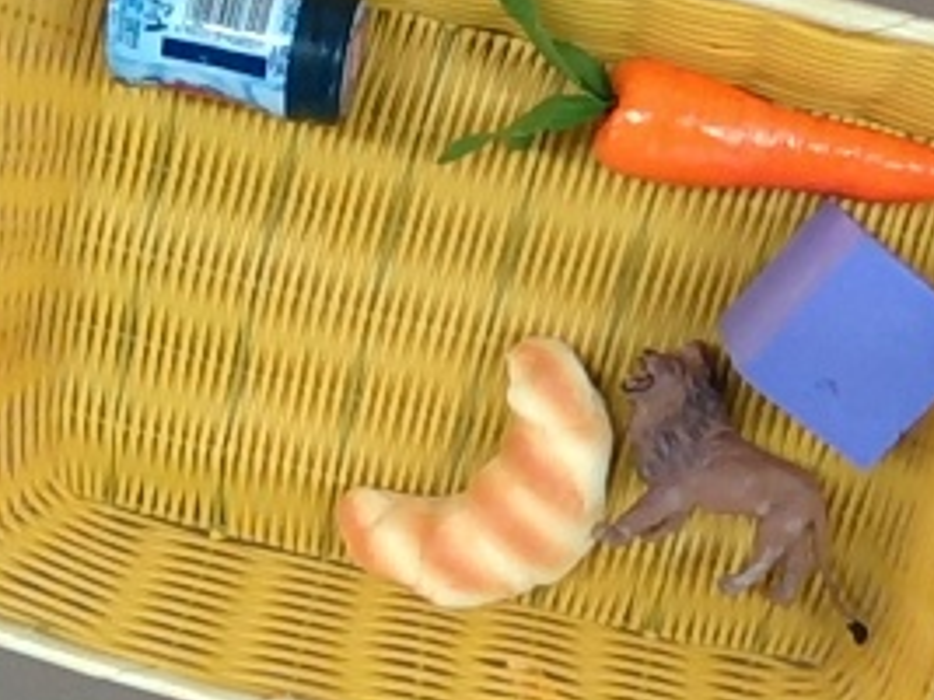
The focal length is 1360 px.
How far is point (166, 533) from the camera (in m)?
0.539
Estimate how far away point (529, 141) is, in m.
0.493
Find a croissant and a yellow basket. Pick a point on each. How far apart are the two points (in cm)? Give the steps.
Croissant: pixel (498, 540), depth ≈ 50.0 cm
Yellow basket: pixel (201, 316), depth ≈ 51.7 cm
Difference in the image plane ≈ 14.1 cm
Depth difference = 51.7 − 50.0 = 1.7 cm
Distance = √(difference in the image plane² + depth difference²) = √(14.1² + 1.7²) = 14.2 cm
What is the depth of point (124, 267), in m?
0.512
